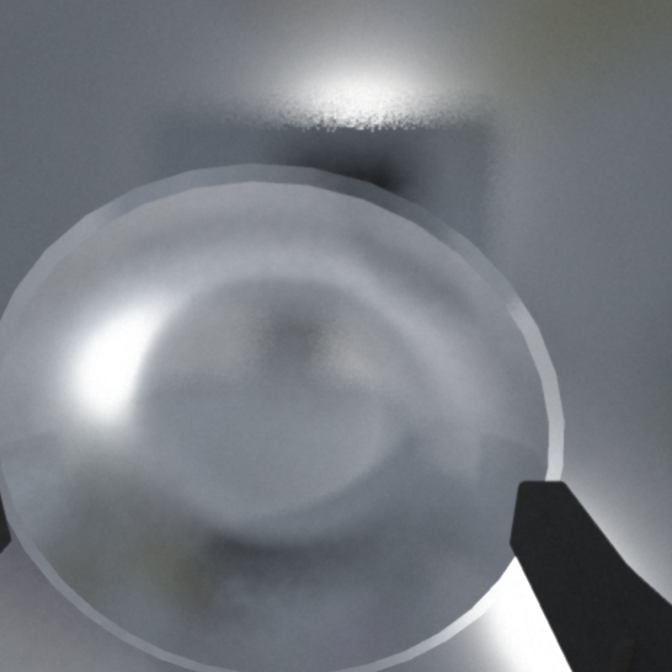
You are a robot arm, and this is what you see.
I'd like the distance from the camera to point (x=44, y=25).
a: 18.4 centimetres b: 10.2 centimetres c: 59.5 centimetres d: 33.1 centimetres
b: 10.2 centimetres

The bowl at (x=271, y=422) is how far from the camera?
a: 12.4 centimetres b: 8.7 centimetres
a: 12.4 centimetres

Tell me the distance from the viewpoint to point (x=83, y=564).
a: 11.5 centimetres b: 5.9 centimetres
a: 11.5 centimetres

Distance, point (x=340, y=6) to the bowl at (x=271, y=422)?
a: 15.8 centimetres b: 9.5 centimetres
b: 9.5 centimetres

Can you estimate how far point (x=44, y=25) is from point (x=131, y=187)?
a: 3.6 centimetres b: 2.2 centimetres
a: 3.6 centimetres

